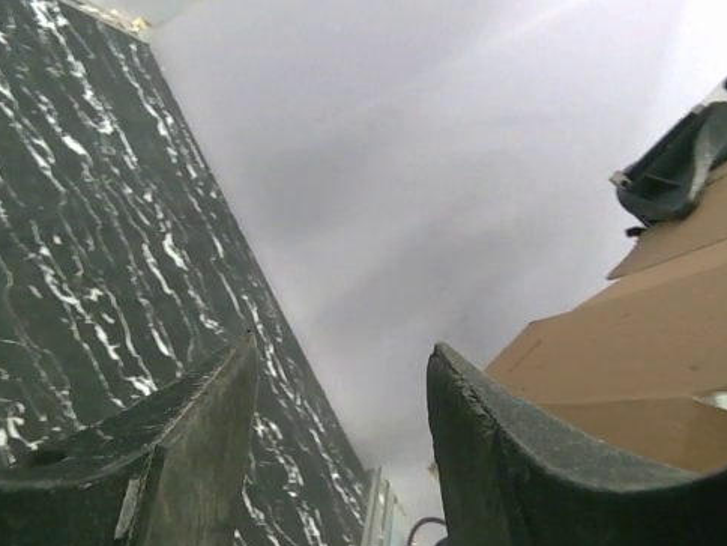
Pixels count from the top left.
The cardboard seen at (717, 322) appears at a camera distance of 10 in.
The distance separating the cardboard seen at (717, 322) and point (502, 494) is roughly 8 in.
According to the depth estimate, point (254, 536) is 19 in from the camera.
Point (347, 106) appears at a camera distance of 33 in.
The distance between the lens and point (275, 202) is 34 in.
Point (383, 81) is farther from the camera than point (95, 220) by 14 in.
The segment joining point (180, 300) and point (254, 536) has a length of 9 in.
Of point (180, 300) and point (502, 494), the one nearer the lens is point (502, 494).
